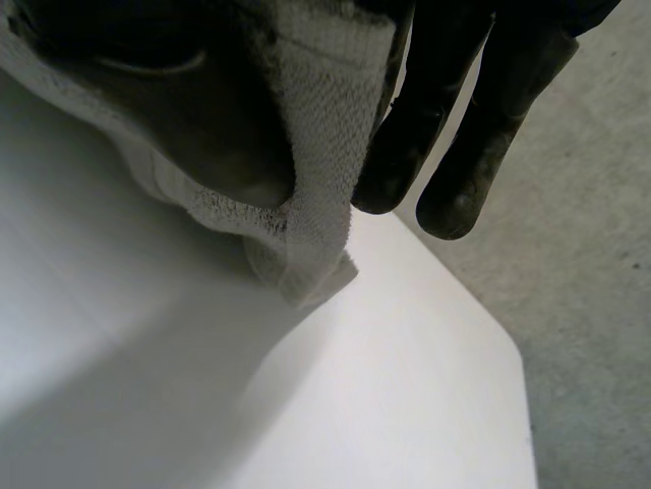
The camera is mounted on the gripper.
Prompt: Now determine: pixel x=572, y=300 or pixel x=344, y=282, which is farther from the camera? Answer in a sentence.
Response: Checking pixel x=572, y=300 against pixel x=344, y=282, the farther from the camera turns out to be pixel x=572, y=300.

Prompt: Which one is closer up, pixel x=577, y=179 or pixel x=246, y=473? Answer in a sentence.
Response: Of pixel x=577, y=179 and pixel x=246, y=473, the lower depth value goes to pixel x=246, y=473.

Prompt: Judge whether pixel x=619, y=467 lies more than 40 cm away from the camera.
Response: yes

Prompt: What's the range from the camera to pixel x=622, y=365? Answer in a sentence.
Response: The depth of pixel x=622, y=365 is 62.0 cm.

Prompt: Estimate depth: pixel x=490, y=365. Answer in a sentence.
Response: The distance from the camera to pixel x=490, y=365 is 52.7 cm.

Prompt: I'm wondering how far pixel x=572, y=300 is from pixel x=490, y=365. Answer in a sentence.
Response: The Euclidean distance from pixel x=490, y=365 to pixel x=572, y=300 measures 20.7 cm.

